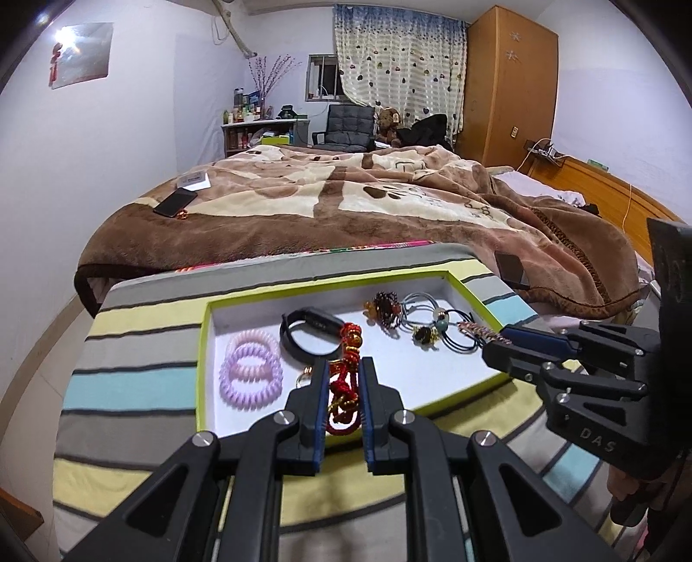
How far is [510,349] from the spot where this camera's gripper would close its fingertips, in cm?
10.1

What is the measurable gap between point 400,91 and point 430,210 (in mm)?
2065

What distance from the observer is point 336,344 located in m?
0.249

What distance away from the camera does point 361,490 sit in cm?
14.6

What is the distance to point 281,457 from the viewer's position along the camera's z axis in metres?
0.066

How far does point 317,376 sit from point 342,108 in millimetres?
2641

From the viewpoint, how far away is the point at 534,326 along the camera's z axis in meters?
0.284

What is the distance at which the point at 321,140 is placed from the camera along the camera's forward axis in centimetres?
222.5

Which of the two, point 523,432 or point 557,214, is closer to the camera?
point 523,432

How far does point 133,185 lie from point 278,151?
0.938 m

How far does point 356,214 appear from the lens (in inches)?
26.32

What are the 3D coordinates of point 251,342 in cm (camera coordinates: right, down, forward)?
(-8.7, 4.3, 24.1)

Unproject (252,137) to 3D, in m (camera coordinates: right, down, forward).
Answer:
(-0.846, -1.502, 2.077)

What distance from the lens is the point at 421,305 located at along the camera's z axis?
30.4 cm

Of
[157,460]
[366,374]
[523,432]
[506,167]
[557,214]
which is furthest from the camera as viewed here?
[506,167]

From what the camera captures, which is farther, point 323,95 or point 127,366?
point 323,95

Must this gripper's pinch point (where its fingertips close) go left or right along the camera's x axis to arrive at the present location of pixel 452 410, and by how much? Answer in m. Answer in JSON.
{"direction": "right", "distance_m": 0.093}

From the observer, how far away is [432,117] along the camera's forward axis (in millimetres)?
1980

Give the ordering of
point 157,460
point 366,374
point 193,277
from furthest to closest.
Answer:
point 193,277 > point 157,460 > point 366,374

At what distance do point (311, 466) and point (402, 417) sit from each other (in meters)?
0.033

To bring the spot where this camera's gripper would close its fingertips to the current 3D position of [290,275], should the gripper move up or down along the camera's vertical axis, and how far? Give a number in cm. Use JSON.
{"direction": "up", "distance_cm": 6.3}

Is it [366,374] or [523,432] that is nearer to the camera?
[366,374]

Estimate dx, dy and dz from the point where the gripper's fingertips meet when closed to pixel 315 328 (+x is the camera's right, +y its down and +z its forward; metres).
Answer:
(-0.027, -0.004, 0.133)

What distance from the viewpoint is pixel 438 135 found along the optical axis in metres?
2.000

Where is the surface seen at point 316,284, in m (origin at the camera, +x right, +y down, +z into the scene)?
(-0.026, -0.013, 0.272)

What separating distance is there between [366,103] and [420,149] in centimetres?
124.4
